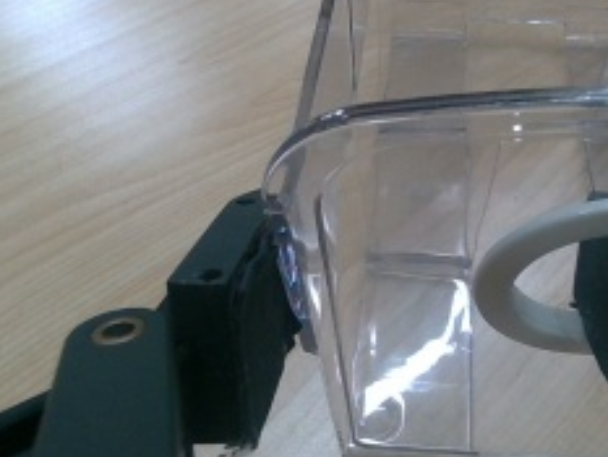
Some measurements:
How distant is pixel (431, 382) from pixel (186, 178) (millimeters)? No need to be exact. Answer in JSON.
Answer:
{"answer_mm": 142}
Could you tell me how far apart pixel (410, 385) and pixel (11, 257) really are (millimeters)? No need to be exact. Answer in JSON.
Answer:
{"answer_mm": 168}
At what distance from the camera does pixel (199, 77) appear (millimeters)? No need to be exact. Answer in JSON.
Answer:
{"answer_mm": 311}
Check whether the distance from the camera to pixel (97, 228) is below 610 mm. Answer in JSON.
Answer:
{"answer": true}
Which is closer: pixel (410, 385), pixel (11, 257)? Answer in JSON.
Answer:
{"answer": "pixel (410, 385)"}
